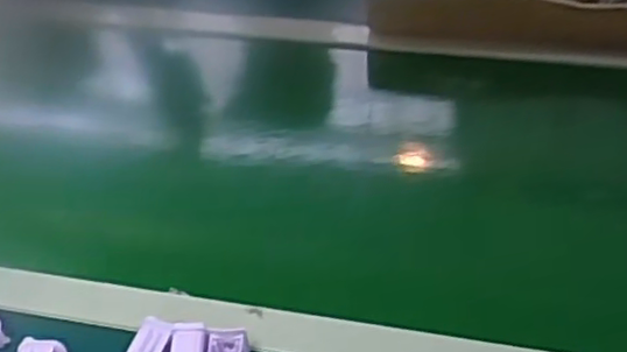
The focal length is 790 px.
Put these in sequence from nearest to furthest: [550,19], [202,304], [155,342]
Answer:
[155,342], [202,304], [550,19]

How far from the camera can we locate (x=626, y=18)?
86.0cm

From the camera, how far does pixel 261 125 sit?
4.781 feet

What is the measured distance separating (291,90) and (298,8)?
11.48 inches

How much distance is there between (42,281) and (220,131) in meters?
0.714

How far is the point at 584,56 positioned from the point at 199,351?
568 mm

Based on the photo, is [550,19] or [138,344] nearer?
[138,344]

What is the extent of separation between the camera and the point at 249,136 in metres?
1.456

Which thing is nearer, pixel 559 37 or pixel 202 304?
pixel 202 304

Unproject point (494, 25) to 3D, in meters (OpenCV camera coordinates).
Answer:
(0.211, -0.176, 0.915)

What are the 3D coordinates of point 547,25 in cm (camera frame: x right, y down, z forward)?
(26.6, -17.2, 89.7)

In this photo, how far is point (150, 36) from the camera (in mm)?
1274

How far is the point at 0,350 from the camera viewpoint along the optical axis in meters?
0.645

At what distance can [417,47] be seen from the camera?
95.8cm

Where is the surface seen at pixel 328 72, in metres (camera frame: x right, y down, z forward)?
(0.027, -0.190, 1.451)

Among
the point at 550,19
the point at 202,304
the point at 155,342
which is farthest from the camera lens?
the point at 550,19

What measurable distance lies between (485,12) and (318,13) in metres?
0.323

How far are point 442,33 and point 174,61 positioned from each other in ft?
1.702

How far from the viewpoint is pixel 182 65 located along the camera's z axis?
1294 millimetres

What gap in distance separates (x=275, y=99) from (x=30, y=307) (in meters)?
0.800

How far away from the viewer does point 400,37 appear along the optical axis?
945 millimetres

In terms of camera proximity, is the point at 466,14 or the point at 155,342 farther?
the point at 466,14

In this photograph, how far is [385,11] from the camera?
944 mm
